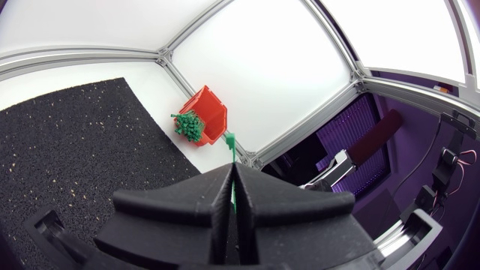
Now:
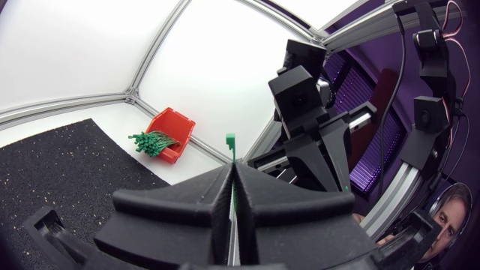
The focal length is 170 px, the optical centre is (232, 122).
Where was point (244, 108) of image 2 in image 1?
[274, 108]
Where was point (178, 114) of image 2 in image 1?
[213, 95]
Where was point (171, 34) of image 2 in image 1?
[227, 9]
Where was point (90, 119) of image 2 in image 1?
[122, 79]
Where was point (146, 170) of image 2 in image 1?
[179, 153]
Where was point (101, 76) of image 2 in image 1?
[143, 30]
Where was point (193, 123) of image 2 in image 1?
[224, 108]
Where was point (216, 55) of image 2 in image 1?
[266, 49]
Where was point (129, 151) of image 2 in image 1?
[163, 127]
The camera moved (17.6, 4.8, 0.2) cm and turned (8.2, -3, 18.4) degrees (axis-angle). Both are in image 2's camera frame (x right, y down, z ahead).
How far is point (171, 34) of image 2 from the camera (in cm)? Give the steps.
In image 1: (227, 9)
Lens distortion: too large to triangulate
Depth by eye ~ 74.8 cm
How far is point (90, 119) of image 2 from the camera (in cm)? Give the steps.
In image 1: (122, 79)
Lens distortion: too large to triangulate
Depth by eye ~ 43.9 cm
